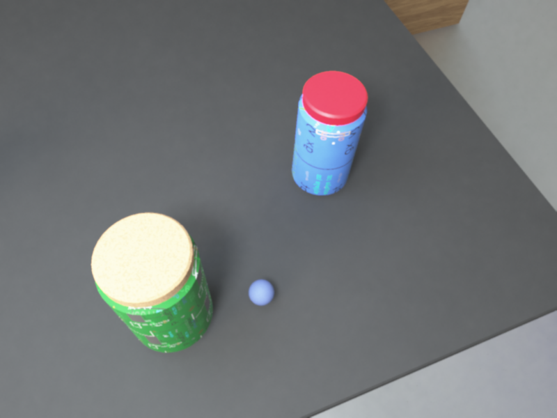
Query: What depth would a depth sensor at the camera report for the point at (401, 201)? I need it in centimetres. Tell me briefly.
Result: The depth is 55.4 centimeters.
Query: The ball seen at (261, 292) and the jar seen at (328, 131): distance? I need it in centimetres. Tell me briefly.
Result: Roughly 17.8 centimeters in a straight line.
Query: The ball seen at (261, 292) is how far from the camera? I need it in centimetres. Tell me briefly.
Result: The camera is 45.8 centimeters from the ball seen at (261, 292).
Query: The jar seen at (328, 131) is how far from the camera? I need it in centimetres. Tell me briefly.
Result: I'd estimate 44.8 centimeters.
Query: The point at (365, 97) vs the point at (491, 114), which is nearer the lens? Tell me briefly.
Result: The point at (365, 97) is nearer the lens.
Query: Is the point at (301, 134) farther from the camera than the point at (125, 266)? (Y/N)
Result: Y.
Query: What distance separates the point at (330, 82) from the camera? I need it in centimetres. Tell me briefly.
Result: It's 45.7 centimeters away.
